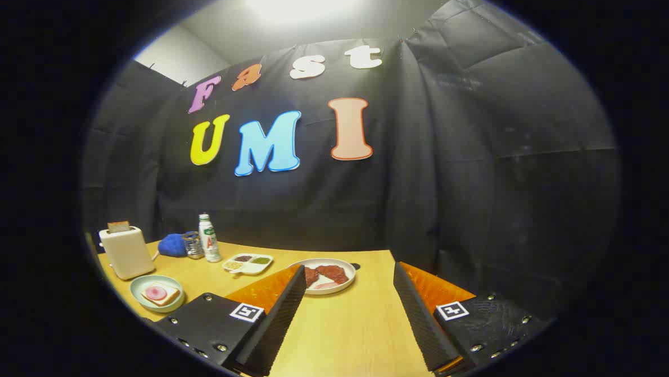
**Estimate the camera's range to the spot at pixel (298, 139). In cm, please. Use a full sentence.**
The camera is separated from the spot at pixel (298, 139) by 74.3 centimetres.

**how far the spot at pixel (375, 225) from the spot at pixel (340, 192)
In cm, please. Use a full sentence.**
The direct distance between the spot at pixel (375, 225) and the spot at pixel (340, 192) works out to 20.3 centimetres.

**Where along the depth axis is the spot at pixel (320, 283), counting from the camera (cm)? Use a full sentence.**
From where the picture was taken, the spot at pixel (320, 283) is about 41.8 centimetres away.

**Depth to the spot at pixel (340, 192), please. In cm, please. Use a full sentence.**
The camera is separated from the spot at pixel (340, 192) by 71.2 centimetres.

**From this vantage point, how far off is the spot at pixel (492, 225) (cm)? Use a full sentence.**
The range from the camera to the spot at pixel (492, 225) is 47.8 centimetres.

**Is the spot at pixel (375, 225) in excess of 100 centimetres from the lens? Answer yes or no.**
no

